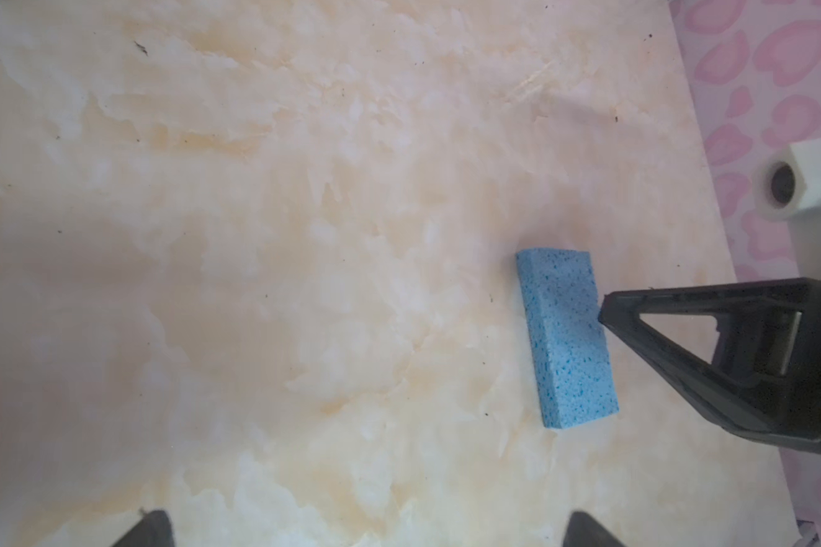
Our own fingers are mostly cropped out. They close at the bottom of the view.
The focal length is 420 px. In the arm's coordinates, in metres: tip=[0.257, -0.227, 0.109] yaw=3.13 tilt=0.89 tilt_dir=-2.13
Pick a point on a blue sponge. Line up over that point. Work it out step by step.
Blue sponge: at (572, 363)
Spot straight below the gripper: (231, 482)
Error right in the picture ~ 0.229 m
Error up in the picture ~ 0.058 m
Picture right, in the arm's axes = (cos(yaw), sin(yaw)) = (cos(3.13), sin(3.13)) = (-1.000, 0.012)
Picture up, in the arm's axes = (-sin(yaw), cos(yaw)) = (-0.012, -1.000)
Move = error right * picture right + error up * picture up = 0.229 * (-1.000, 0.012) + 0.058 * (-0.012, -1.000) = (-0.230, -0.055) m
Target = tip + move = (0.257, -0.227) + (-0.230, -0.055) = (0.027, -0.282) m
Distance to move = sqrt((-0.230)**2 + (-0.055)**2) = 0.236 m
Lined up before moving (within 0.02 m)? 0.236 >= 0.02, so no
